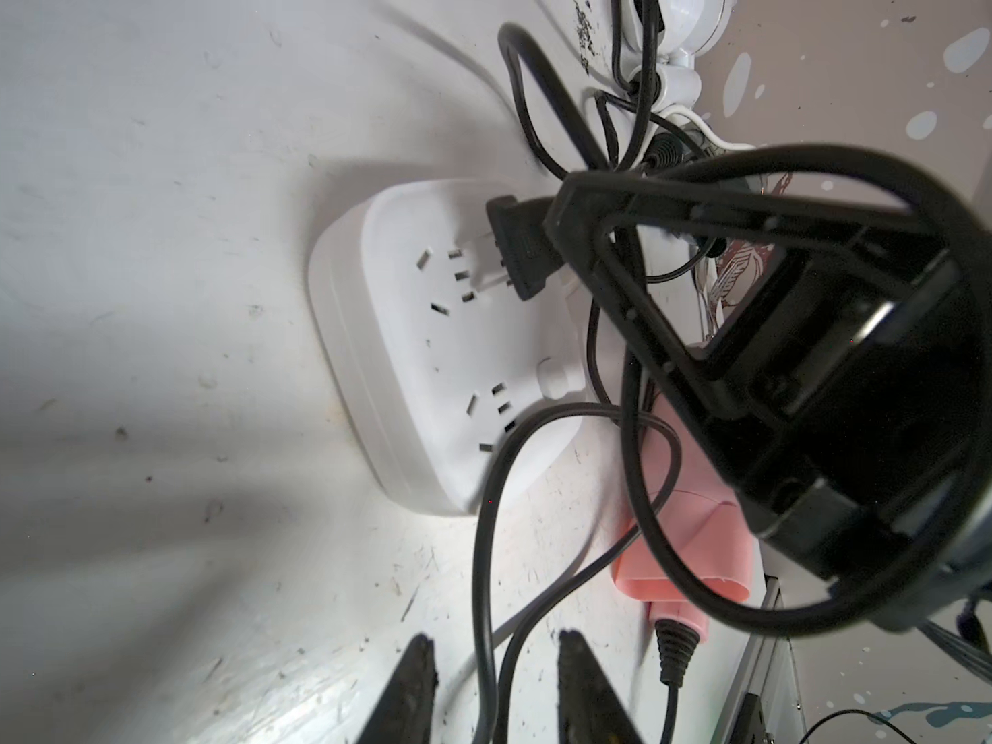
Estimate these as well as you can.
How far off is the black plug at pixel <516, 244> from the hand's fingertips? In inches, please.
Around 3.6 inches
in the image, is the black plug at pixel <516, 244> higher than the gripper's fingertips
Yes
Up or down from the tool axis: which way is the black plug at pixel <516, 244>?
Up
